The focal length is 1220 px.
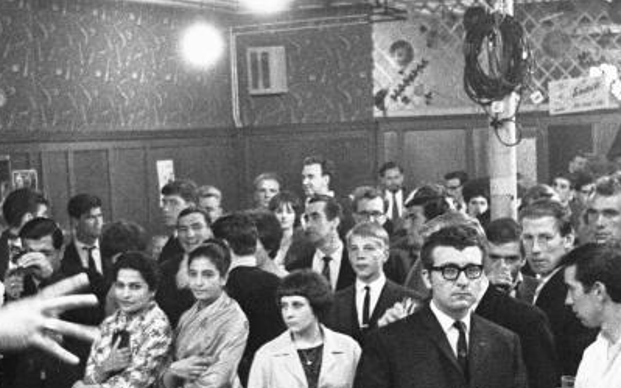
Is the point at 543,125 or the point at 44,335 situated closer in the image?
the point at 44,335

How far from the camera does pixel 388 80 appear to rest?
15050 millimetres

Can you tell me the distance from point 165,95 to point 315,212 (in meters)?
6.93

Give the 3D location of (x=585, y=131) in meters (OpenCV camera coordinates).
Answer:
(3.21, -0.72, 14.43)

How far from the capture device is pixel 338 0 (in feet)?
45.6

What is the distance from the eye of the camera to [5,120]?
37.4ft

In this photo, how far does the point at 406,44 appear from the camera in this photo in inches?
588

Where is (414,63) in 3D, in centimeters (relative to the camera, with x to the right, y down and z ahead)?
(125, -157, 1490)

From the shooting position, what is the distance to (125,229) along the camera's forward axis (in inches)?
285

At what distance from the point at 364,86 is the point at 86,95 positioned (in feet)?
12.6

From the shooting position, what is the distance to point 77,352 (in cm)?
609

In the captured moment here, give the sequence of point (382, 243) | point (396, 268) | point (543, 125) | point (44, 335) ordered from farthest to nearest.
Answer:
point (543, 125) → point (396, 268) → point (382, 243) → point (44, 335)

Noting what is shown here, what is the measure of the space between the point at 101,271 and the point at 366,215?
5.83 feet

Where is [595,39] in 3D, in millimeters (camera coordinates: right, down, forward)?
(3234, -1739, 14156)

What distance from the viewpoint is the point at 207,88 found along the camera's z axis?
15107 mm

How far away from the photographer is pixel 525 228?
586 cm

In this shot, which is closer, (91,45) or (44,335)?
(44,335)

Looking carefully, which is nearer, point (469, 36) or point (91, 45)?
point (469, 36)

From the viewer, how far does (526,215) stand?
5902 millimetres

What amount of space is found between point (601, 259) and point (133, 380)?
7.11 feet

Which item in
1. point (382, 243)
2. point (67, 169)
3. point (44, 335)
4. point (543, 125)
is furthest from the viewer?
point (543, 125)

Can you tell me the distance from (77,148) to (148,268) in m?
7.24

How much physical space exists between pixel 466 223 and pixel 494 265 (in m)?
1.30
